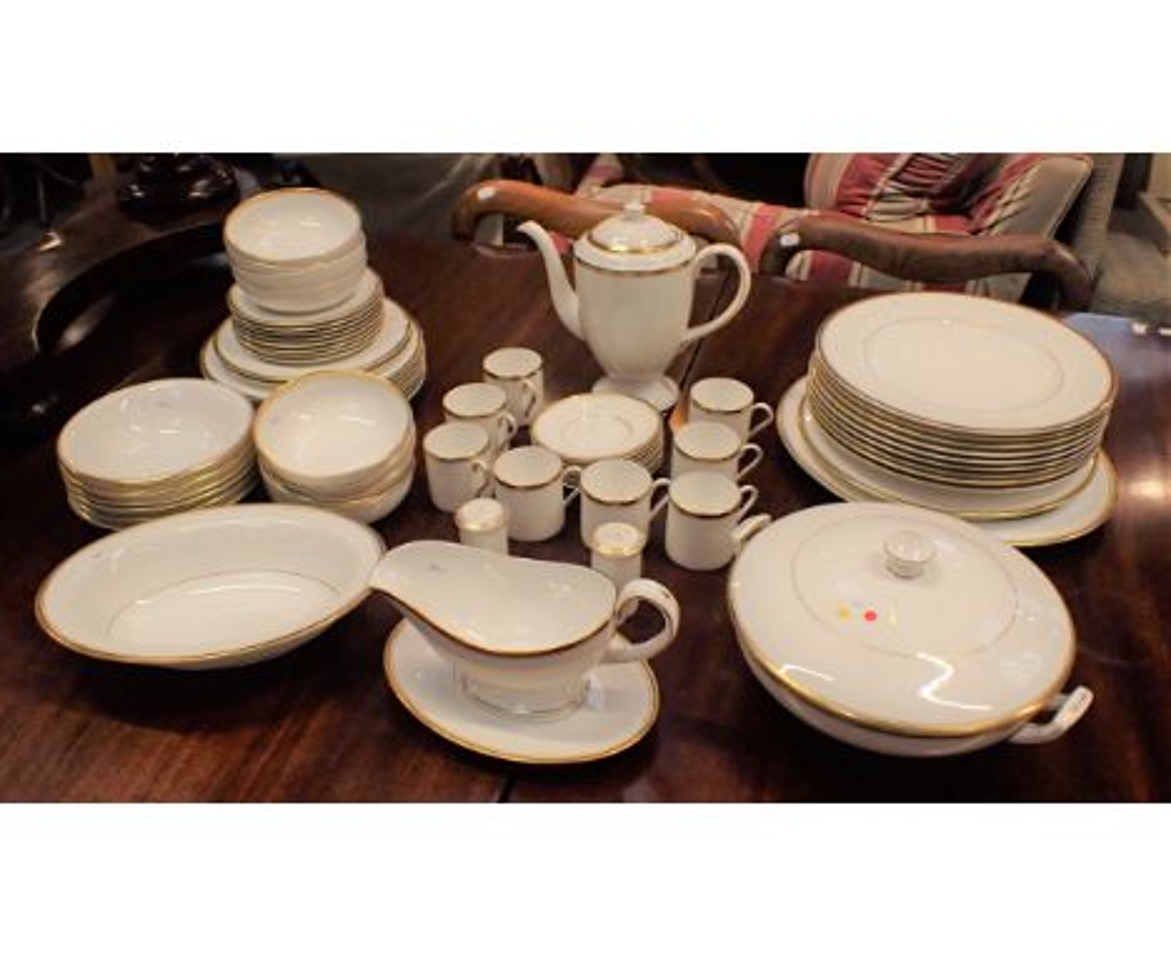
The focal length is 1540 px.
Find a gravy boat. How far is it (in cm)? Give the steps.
Location: (519, 621)
Edge pixels: (371, 584), (664, 649)
Size in the image = sqrt((664 - 371)^2 + (649 - 584)^2) = 300 px
Actual size: about 20.7 cm
Distance = focal length * actual size / size in the image = 1540 * 20.7 / 300 = 106.3 cm
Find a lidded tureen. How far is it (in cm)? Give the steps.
Location: (904, 629)
Edge pixels: (729, 576), (1089, 694)
Size in the image = sqrt((1089 - 729)^2 + (694 - 576)^2) = 379 px
Actual size: about 25.1 cm
Distance = focal length * actual size / size in the image = 1540 * 25.1 / 379 = 102.0 cm
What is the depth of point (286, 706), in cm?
107.4
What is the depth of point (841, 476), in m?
1.251
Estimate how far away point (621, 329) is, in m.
1.338
